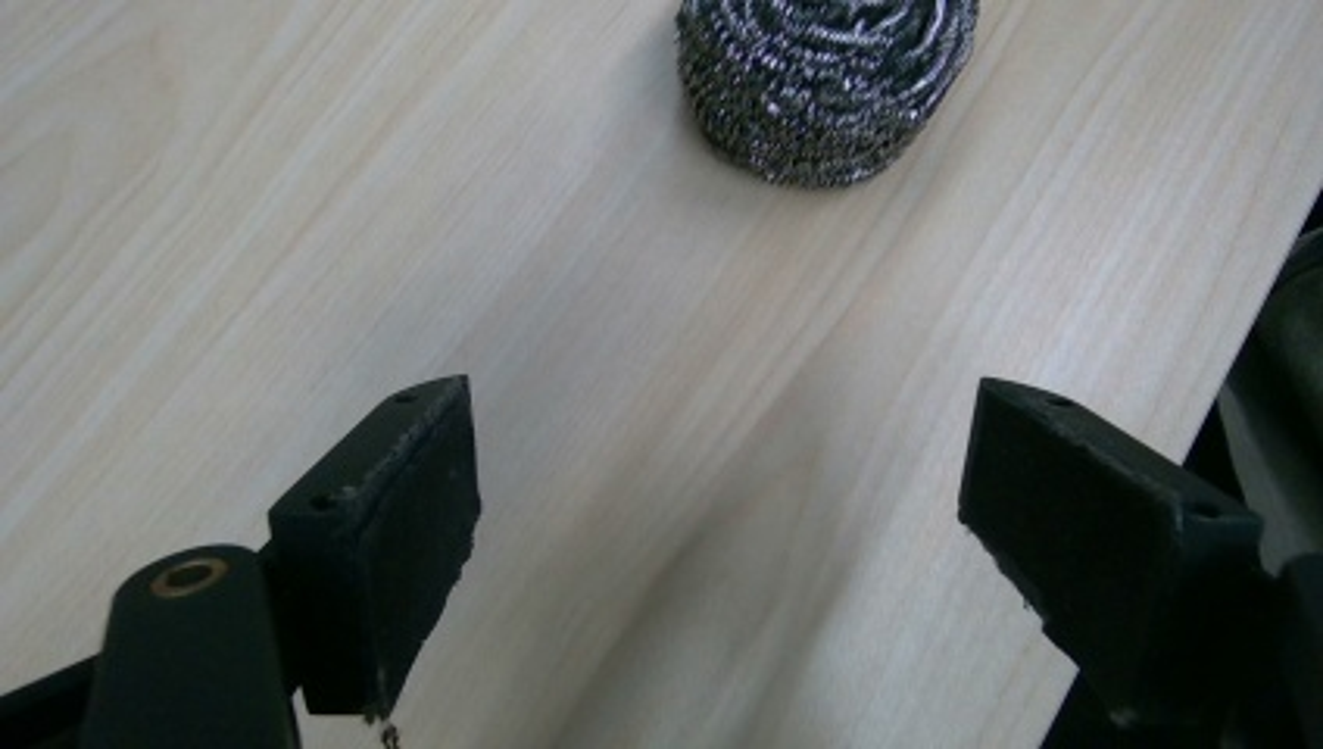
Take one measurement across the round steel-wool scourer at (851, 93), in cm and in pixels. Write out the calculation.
Real span ≈ 5.0 cm
Opposite edges: (688, 93), (943, 93)
Span in the image = 943 - 688 = 255 px
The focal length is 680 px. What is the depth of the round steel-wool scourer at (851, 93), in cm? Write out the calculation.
Depth = focal length · real span / span in the image = 680 · 5.0 / 255 = 13.3 cm
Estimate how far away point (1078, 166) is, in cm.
15.8
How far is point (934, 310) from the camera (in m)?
0.151
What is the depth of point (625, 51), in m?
0.163
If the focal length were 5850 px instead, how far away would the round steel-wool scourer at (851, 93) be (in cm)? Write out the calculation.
Depth = focal length · real span / span in the image = 5850 · 5.0 / 255 = 114.7 cm
